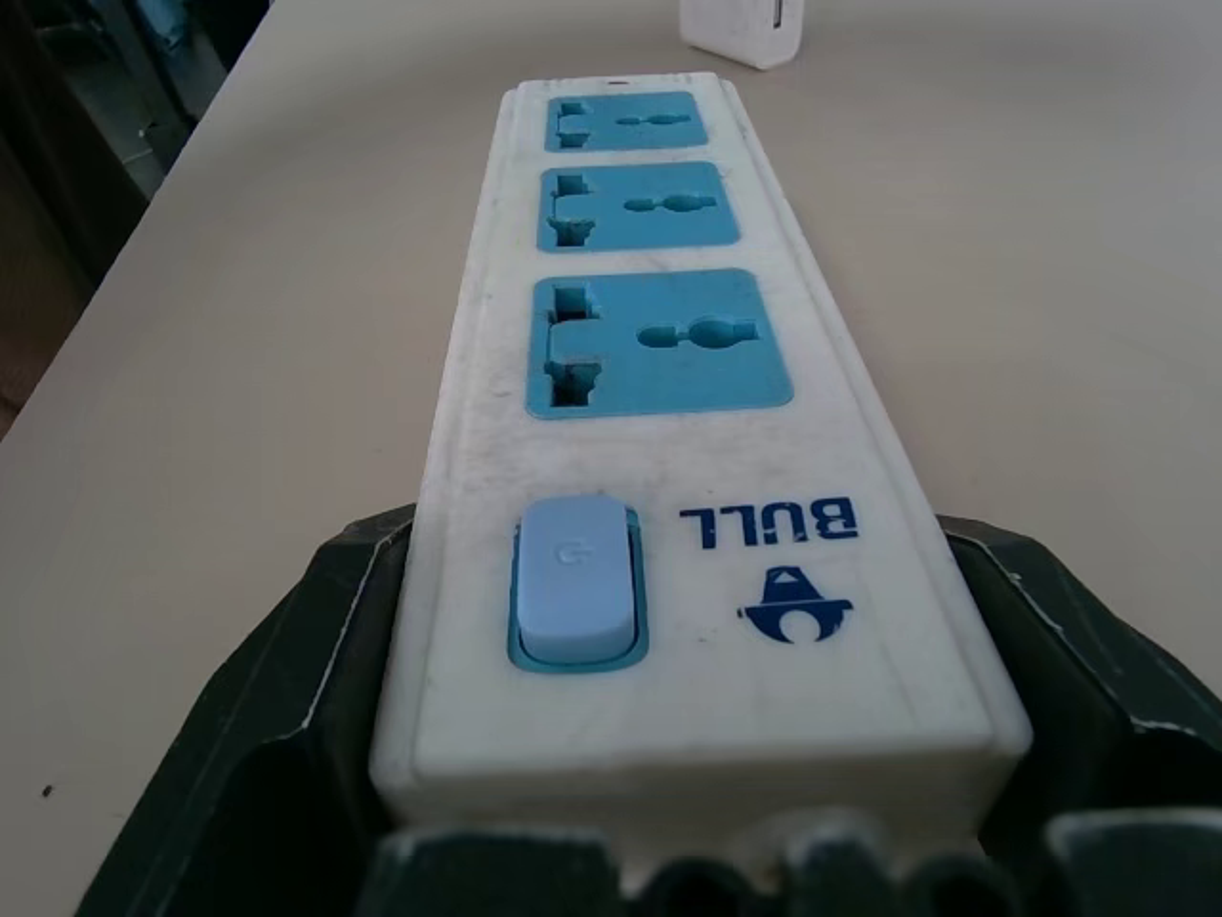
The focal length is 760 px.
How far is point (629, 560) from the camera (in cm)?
7.0
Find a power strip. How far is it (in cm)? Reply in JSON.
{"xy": [690, 621], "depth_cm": 6.9}
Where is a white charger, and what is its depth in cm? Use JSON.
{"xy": [757, 33], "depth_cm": 25.1}
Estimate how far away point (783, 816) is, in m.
0.07
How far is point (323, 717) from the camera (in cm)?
5.9
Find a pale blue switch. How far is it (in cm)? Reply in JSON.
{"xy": [575, 612], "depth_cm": 6.7}
